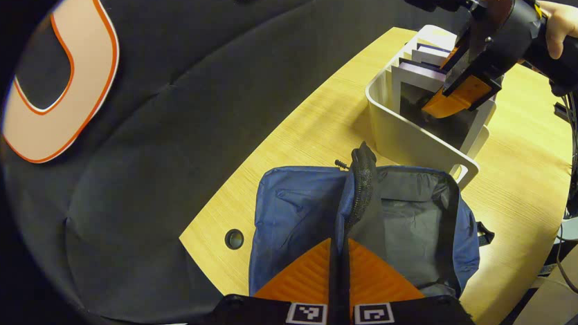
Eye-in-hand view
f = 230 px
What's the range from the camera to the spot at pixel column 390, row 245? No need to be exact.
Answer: 30 cm
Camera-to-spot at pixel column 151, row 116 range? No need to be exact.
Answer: 30 cm
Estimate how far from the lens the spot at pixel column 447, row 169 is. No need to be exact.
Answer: 33 cm
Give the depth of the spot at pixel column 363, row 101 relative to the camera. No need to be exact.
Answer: 56 cm
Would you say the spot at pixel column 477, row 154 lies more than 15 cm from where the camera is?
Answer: yes
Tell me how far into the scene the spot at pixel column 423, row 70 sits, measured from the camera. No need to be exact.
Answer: 25 cm
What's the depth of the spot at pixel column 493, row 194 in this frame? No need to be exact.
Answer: 31 cm
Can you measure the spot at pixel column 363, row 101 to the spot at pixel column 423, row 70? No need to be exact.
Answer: 32 cm
